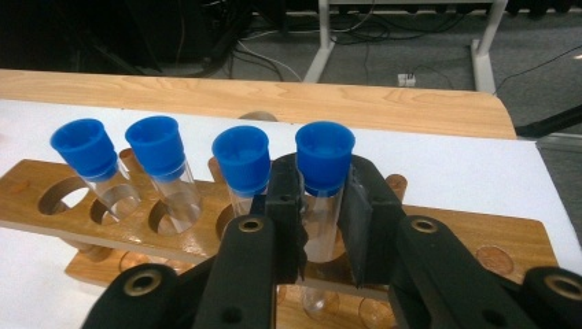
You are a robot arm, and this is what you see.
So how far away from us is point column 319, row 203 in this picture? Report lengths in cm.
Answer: About 8 centimeters.
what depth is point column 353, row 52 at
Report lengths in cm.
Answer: About 161 centimeters.
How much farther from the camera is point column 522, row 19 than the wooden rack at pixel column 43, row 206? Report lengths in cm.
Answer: About 151 centimeters.
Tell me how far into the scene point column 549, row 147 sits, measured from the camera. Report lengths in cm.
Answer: About 104 centimeters.
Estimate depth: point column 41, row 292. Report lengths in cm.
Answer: About 20 centimeters.
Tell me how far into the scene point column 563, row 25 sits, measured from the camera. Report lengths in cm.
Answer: About 156 centimeters.
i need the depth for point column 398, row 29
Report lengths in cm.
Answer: About 173 centimeters.
